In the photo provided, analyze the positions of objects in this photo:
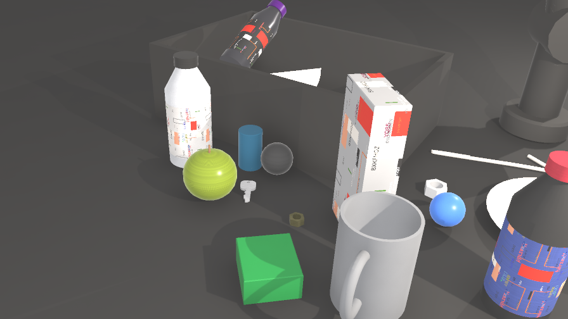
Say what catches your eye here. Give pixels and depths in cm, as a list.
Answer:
- ball (276, 158): 63.8 cm
- mug (375, 254): 41.1 cm
- box (370, 137): 46.4 cm

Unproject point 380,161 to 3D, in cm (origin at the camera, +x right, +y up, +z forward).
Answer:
(9.3, -0.2, 48.1)

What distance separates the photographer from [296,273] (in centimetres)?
46.3

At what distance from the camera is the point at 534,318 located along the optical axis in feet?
1.475

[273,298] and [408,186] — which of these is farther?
[408,186]

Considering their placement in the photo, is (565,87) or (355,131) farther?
(565,87)

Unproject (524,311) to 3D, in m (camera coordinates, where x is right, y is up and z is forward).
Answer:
(0.215, -0.136, 0.447)

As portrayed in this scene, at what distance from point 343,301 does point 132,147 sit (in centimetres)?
42.8

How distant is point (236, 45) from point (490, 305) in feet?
1.587

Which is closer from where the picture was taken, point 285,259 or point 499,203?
point 285,259

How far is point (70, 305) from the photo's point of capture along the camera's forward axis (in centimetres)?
45.7

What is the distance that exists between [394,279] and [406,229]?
0.056 meters

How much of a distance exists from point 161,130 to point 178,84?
0.525ft

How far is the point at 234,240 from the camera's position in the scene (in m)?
0.546

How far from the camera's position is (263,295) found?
0.465 meters

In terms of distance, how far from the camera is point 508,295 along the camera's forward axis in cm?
44.9

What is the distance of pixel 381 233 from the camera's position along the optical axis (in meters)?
0.484

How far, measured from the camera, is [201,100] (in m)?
0.629
